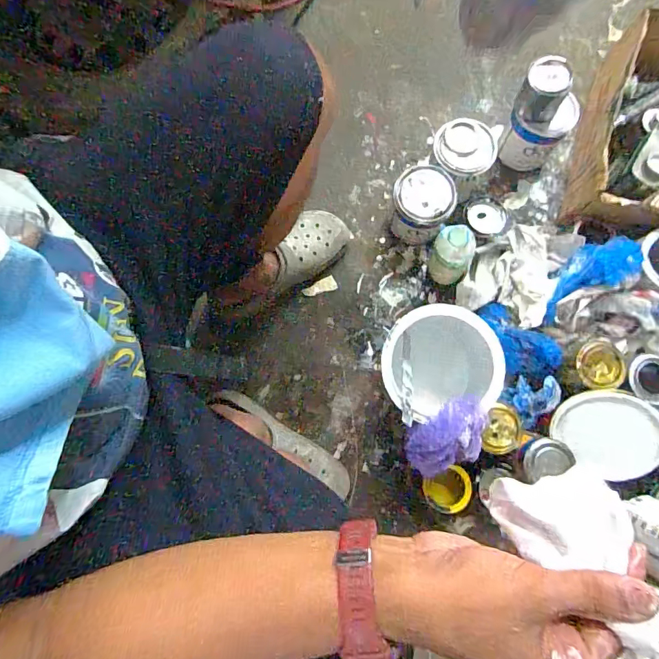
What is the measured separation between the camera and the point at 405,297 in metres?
0.800

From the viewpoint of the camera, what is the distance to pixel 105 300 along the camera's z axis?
1.219 feet

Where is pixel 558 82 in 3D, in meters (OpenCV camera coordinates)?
(0.365, -0.396, 0.642)

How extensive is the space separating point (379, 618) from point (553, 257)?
0.691 meters

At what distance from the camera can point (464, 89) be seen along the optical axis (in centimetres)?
88.6

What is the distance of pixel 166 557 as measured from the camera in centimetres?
31.9

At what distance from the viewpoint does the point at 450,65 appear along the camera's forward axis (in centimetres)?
89.7

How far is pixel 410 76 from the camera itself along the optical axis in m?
0.917

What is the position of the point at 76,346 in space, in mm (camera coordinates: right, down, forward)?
(-165, 9, 290)

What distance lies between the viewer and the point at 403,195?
0.693 metres

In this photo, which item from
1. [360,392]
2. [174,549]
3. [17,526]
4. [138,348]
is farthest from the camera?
[360,392]

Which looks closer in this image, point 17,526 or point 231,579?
point 17,526

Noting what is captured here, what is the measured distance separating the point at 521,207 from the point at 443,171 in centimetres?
21.7

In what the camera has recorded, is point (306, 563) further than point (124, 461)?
No

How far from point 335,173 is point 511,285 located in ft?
1.326

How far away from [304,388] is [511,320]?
395 millimetres

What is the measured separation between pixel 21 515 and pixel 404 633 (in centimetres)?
21.9

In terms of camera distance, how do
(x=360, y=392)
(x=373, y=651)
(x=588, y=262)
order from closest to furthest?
(x=373, y=651)
(x=588, y=262)
(x=360, y=392)

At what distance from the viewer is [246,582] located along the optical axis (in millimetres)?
291

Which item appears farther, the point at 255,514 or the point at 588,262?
the point at 588,262

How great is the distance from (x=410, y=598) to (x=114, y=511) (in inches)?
9.54

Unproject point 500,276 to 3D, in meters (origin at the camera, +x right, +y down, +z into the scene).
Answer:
(0.304, -0.098, 0.749)

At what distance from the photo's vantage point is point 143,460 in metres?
0.400
